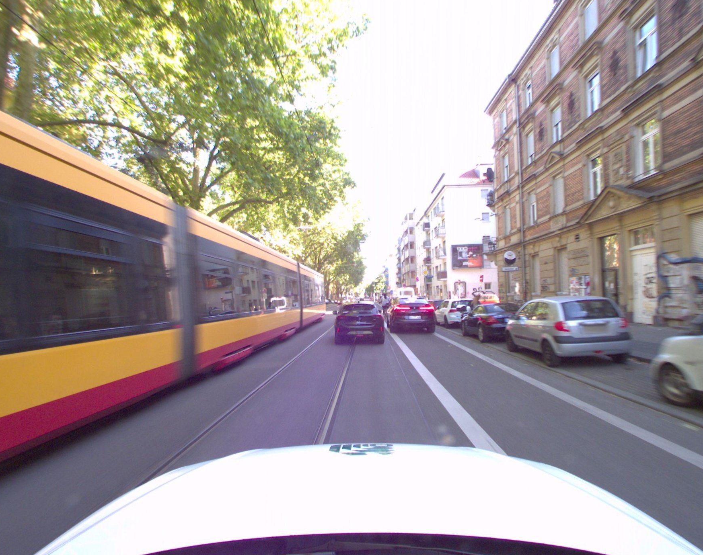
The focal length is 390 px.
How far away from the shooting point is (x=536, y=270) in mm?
23766

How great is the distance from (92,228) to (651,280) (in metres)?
17.0

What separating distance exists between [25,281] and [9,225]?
0.95m

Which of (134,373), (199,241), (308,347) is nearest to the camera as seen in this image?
(134,373)

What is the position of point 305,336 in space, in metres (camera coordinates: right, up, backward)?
(-1.90, -2.48, -16.42)

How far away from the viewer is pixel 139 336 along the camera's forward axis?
5.13 meters

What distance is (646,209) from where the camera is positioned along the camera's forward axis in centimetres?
1416

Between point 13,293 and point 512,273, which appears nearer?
point 13,293

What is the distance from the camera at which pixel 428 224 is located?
58954mm

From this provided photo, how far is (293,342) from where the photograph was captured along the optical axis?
559 inches

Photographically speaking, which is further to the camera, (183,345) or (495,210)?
(495,210)

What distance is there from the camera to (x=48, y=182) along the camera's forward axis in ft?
13.0

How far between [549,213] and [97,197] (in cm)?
2192

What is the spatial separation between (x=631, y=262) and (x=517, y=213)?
1090 centimetres

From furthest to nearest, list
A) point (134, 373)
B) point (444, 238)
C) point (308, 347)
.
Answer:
point (444, 238)
point (308, 347)
point (134, 373)

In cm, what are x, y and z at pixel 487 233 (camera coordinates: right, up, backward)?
(1602, 497, -4594)

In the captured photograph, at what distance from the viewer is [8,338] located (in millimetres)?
3293

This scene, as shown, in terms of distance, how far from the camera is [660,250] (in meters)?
13.4

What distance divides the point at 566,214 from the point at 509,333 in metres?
11.7

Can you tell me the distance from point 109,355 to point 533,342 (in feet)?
28.0

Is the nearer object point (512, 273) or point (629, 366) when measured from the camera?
point (629, 366)

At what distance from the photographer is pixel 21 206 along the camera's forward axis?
3.58m

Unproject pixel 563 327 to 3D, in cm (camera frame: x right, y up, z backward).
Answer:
(442, -104, -801)
